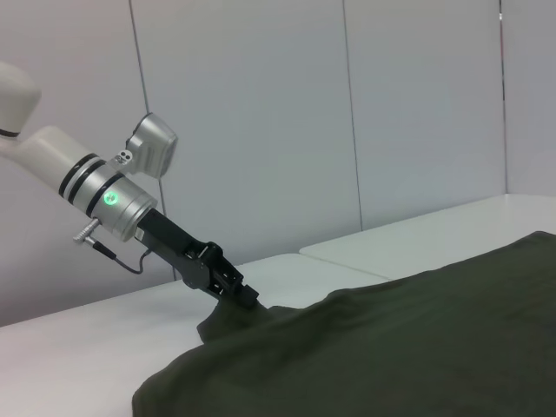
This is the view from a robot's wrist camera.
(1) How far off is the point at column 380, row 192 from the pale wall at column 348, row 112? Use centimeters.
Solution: Looks like 18.4 centimeters.
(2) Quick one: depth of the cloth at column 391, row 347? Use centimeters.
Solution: Depth: 51.8 centimeters.
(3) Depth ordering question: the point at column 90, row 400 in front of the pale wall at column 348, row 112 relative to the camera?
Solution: yes
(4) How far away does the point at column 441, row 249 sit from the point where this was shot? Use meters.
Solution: The camera is 0.856 meters from the point at column 441, row 249.
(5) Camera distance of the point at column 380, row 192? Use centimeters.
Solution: The depth is 111.2 centimeters.
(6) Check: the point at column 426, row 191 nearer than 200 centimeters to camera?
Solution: yes
